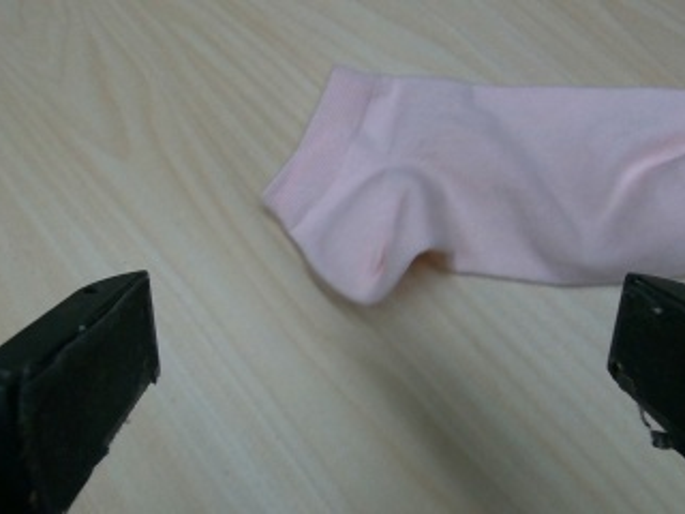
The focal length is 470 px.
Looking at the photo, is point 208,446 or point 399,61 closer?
point 208,446

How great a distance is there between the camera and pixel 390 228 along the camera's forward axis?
0.504ft

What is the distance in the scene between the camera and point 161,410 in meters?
0.174

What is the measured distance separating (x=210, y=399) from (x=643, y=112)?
0.190m

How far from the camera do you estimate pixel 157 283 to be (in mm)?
186

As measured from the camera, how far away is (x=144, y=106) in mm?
206

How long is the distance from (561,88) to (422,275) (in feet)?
0.294

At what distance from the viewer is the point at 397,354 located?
0.548 ft

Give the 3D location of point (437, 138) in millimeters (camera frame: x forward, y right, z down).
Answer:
(172, 35, -44)

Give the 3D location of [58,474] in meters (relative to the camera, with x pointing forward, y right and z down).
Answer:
(0.061, -0.038, 0.029)

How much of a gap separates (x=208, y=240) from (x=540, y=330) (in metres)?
0.129

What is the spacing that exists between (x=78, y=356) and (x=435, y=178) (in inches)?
5.28

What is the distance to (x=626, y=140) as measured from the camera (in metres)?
0.166

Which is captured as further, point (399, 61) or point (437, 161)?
point (399, 61)

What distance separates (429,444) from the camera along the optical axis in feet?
0.521

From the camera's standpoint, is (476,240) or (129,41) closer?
(476,240)

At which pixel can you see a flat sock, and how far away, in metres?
(538, 180), 0.168 metres

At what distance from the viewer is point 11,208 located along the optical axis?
0.205m
